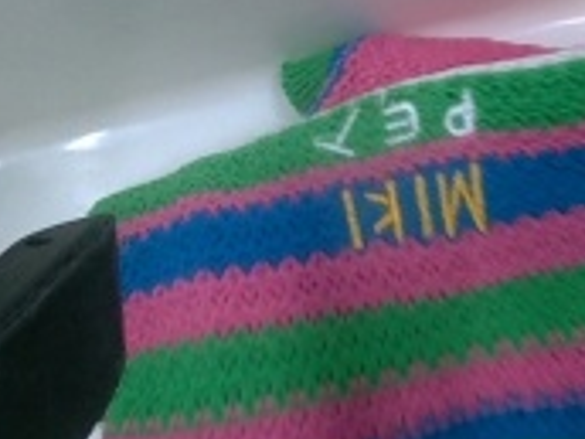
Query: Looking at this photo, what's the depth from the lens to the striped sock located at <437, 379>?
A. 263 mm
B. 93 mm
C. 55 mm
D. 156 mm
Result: D.
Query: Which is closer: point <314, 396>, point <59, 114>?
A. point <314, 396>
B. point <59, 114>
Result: A.
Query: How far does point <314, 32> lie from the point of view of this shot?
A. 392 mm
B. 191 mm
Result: B.
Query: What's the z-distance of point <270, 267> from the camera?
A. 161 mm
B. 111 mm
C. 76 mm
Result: A.
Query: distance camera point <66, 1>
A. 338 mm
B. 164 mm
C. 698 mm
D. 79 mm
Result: B.
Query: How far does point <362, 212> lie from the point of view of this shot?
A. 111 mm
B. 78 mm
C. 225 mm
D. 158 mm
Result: D.
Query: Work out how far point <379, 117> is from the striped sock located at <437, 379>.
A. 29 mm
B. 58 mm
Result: B.
